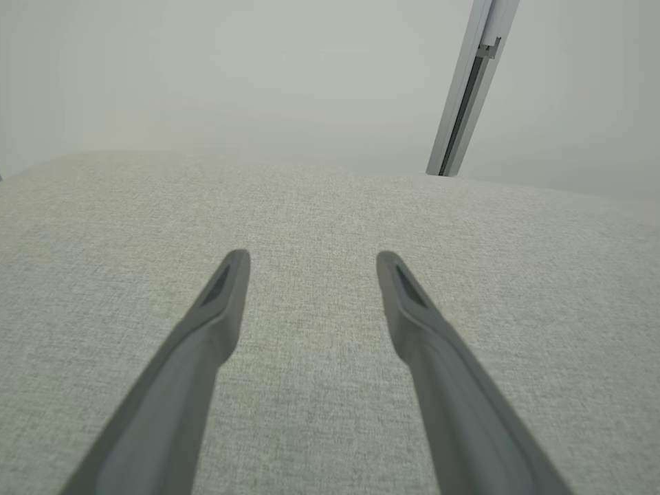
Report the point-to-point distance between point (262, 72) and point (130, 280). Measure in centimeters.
It's about 51.2 cm.
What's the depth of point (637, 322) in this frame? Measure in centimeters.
Maybe 22.0 cm.
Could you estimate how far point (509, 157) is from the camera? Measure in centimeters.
Depth: 70.0 cm.
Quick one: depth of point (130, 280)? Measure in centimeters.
I'd say 21.6 cm.
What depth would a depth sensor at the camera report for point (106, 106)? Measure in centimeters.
63.1 cm.
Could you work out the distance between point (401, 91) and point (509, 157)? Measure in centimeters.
I'd say 27.4 cm.
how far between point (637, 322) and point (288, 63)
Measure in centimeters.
Somewhere around 60.0 cm.
